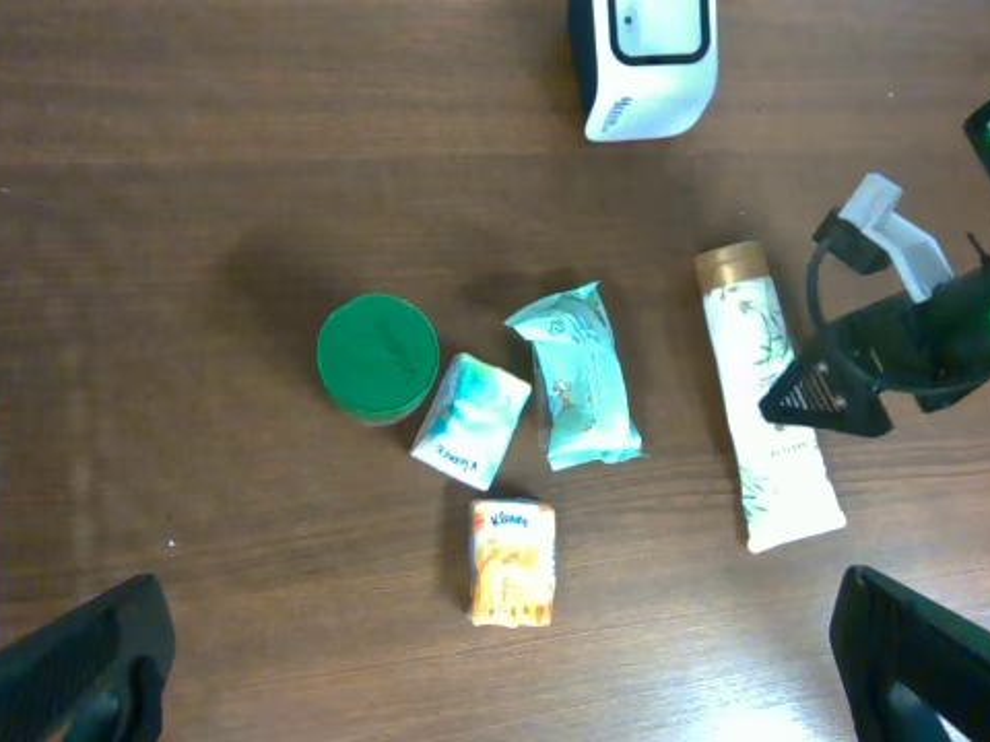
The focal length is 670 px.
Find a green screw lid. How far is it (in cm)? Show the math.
Position in the image: (378, 351)
Opposite edges: (334, 313), (421, 400)
Size in the image = sqrt((421 - 334)^2 + (400 - 313)^2) = 123 px
Actual size: about 6.6 cm
Distance = focal length * actual size / size in the image = 670 * 6.6 / 123 = 36.0 cm
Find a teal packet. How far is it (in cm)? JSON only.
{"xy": [562, 322], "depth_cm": 41.9}
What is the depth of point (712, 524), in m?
0.472
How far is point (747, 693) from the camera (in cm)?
45.8
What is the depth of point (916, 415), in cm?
51.9
